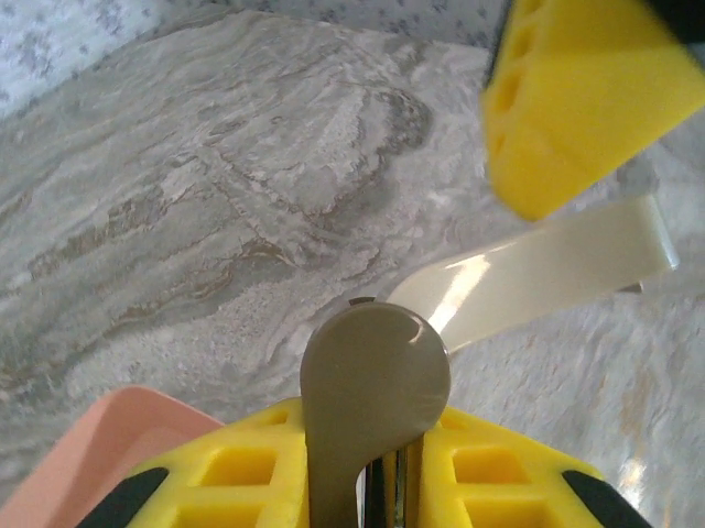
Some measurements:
How far off is the spot at pixel 582,246 from whoever took this picture?
Options: 0.9 cm | 7.9 cm | 1.9 cm | 3.9 cm
Answer: 7.9 cm
Pick the nearer of the salmon-pink tray near 111,441 and the stapler near 375,380.
Options: the stapler | the salmon-pink tray
Answer: the stapler
Compare the spot at pixel 227,117 with the spot at pixel 370,477: which one is closer to the camera?
Options: the spot at pixel 227,117 | the spot at pixel 370,477
Answer: the spot at pixel 370,477
What's the z-distance of the spot at pixel 31,105 from the camera?
Options: 11.2 cm | 48.4 cm | 5.4 cm | 23.3 cm
Answer: 48.4 cm
